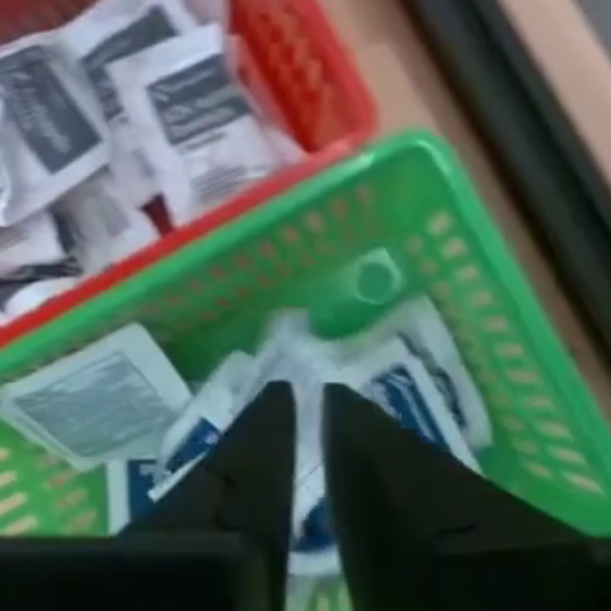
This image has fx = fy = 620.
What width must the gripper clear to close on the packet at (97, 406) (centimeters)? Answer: 4.7 cm
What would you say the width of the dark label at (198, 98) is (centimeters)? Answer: 2.6 cm
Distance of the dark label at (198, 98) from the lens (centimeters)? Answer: 19.2 cm
